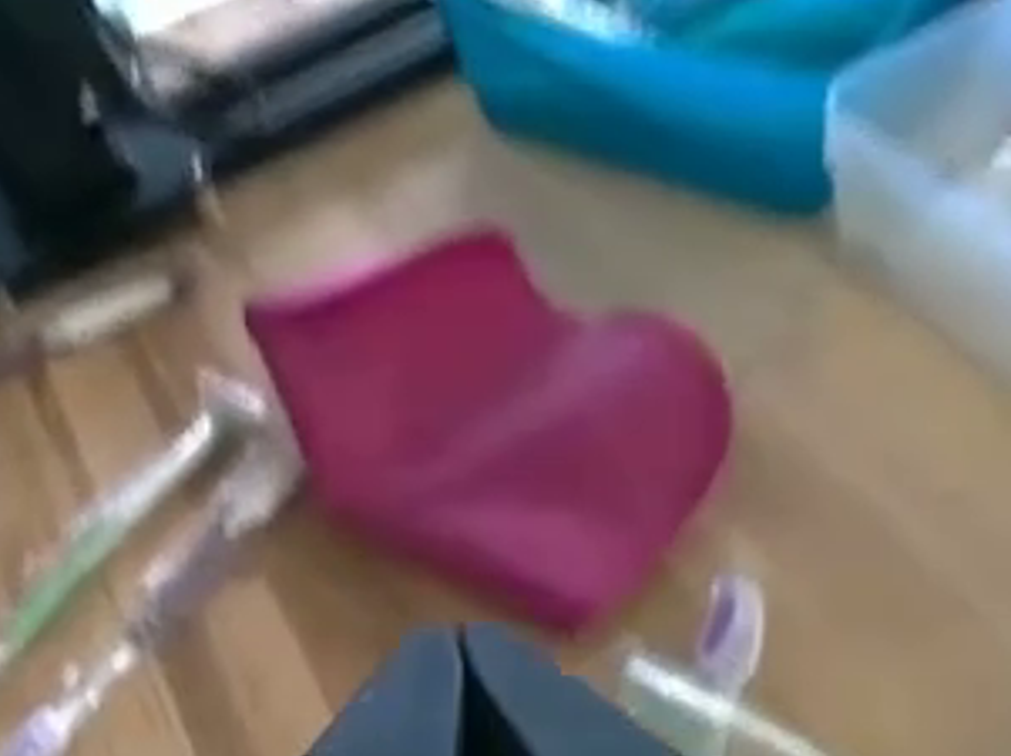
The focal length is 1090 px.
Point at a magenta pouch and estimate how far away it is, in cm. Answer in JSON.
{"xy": [495, 425], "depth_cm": 35.9}
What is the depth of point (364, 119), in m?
0.529
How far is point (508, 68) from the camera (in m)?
0.458
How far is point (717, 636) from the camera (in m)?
0.313
